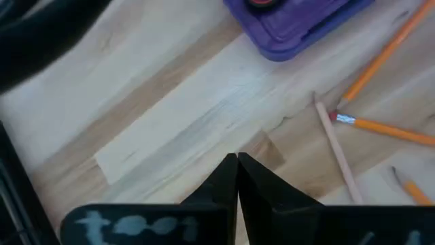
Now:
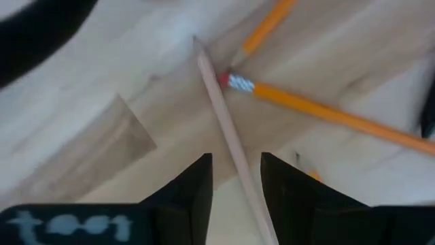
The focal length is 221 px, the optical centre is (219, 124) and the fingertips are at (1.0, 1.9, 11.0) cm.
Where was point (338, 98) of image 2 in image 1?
[422, 127]
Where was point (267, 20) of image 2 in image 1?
[359, 80]
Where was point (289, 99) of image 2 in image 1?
[382, 127]
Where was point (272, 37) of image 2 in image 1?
[364, 89]
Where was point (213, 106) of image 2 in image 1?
[326, 133]
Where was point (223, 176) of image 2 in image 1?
[333, 185]
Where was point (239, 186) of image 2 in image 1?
[347, 192]
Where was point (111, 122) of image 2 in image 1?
[255, 146]
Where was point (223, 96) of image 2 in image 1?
[333, 127]
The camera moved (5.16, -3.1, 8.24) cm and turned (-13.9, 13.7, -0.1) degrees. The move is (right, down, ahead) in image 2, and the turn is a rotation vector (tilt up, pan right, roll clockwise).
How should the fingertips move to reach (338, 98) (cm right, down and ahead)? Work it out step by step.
Same point in image 1: (422, 127)
Lens distortion: small
With the camera's turn undone = (422, 127) rotated by (13.9, -13.7, 0.1) degrees = (344, 76)
Shift in y = 76 - 98 = -22 px
Pixels from centre = 76 - 124 = -48 px
Depth = (focal length · move down - pixels from centre · move ahead) / shift = (221 · (-3.1) - (-48) · 8.24) / (-22) = (-685.1 - (-395.52)) / (-22) = -289.58 / (-22) = 13.2 cm
Right of the camera = (x - centre x) · depth / focal length = (338 - 219) · 13.2 / 221 = 7.1 cm
Down from the camera = (y - centre y) · depth / focal length = (98 - 124) · 13.2 / 221 = -1.6 cm
Offset = (right, down, depth) - fingertips = (7.1, -1.6, 13.2) - (1.0, 1.9, 11.0) = (6.1, -3.5, 2.2) cm
Between the fingers? no
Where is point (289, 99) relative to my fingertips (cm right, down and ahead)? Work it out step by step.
Same point in image 1: (382, 127)
Lens distortion: small, but the parallax is too slight for a reliable depth
Depth by eye ≈ 12.9 cm
Right of the camera = (x - centre x) · depth / focal length = (289 - 219) · 12.9 / 221 = 4.1 cm
Down from the camera = (y - centre y) · depth / focal length = (99 - 124) · 12.9 / 221 = -1.5 cm
Offset = (right, down, depth) - fingertips = (4.1, -1.5, 12.9) - (1.0, 1.9, 11.0) = (3.1, -3.4, 1.9) cm
Between the fingers? no
